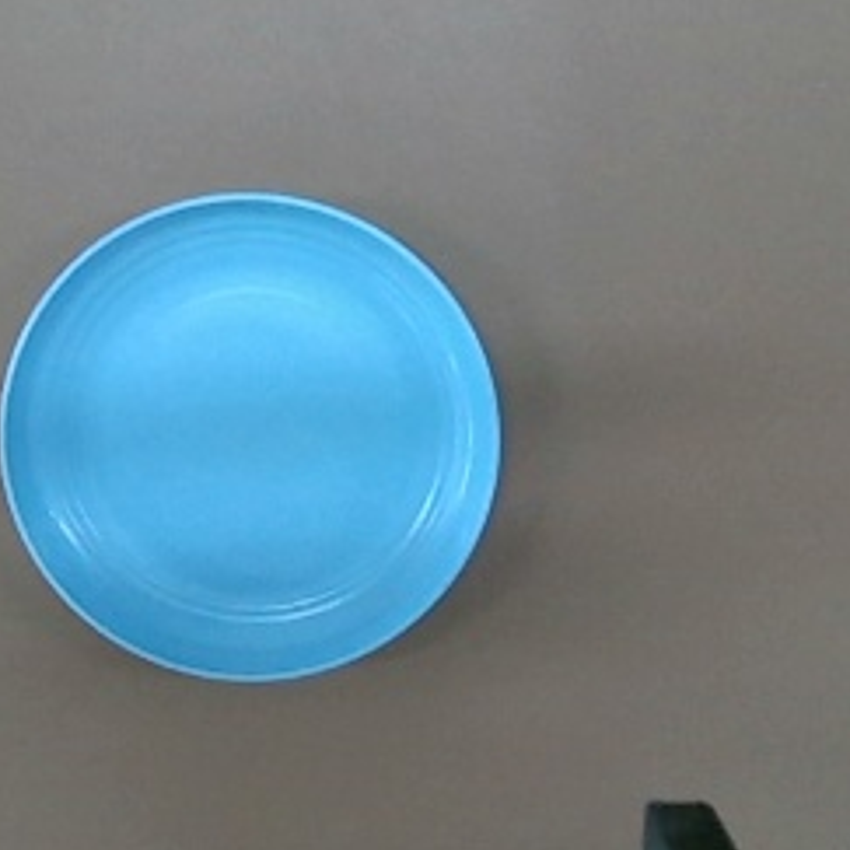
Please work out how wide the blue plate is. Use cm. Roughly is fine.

19

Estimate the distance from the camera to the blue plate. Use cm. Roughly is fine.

55

